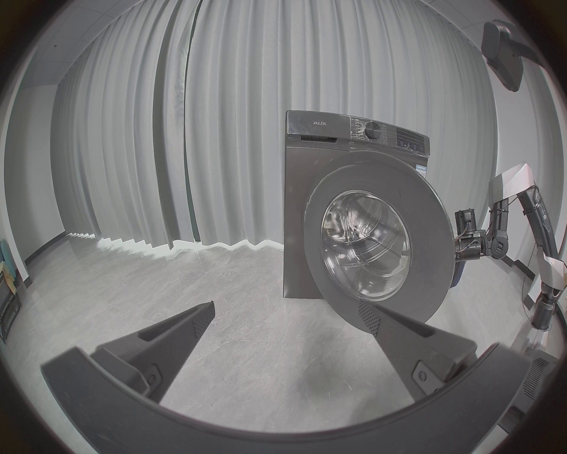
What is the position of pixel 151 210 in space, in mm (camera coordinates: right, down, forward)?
(-988, -127, 934)

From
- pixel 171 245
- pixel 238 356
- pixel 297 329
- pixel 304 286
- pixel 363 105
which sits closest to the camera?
pixel 238 356

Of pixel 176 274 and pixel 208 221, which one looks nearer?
pixel 176 274

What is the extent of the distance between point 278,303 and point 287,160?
666mm

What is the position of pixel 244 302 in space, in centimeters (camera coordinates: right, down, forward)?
(-19.7, 39.5, 74.0)

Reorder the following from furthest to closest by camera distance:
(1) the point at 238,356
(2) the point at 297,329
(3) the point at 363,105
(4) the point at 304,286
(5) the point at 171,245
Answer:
(5) the point at 171,245
(3) the point at 363,105
(4) the point at 304,286
(2) the point at 297,329
(1) the point at 238,356

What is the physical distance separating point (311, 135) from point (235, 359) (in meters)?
0.855

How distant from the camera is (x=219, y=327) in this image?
59.5 cm

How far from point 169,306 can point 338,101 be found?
5.203 ft

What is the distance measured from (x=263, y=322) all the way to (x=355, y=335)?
424 millimetres

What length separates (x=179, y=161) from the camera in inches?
36.21

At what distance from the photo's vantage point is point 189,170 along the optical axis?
958mm

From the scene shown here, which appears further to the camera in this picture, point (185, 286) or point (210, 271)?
point (210, 271)

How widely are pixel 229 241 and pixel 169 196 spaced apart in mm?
601

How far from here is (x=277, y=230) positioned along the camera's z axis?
1185 millimetres

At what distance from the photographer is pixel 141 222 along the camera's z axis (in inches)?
37.40

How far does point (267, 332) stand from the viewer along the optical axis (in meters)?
0.592

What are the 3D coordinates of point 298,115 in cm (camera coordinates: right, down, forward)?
(5.0, -36.0, 43.0)

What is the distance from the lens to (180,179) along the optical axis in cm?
97.6

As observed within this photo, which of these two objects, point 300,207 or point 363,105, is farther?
point 363,105

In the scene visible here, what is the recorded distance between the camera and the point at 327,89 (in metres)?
0.794

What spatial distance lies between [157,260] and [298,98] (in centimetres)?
156.5

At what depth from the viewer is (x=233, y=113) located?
873mm
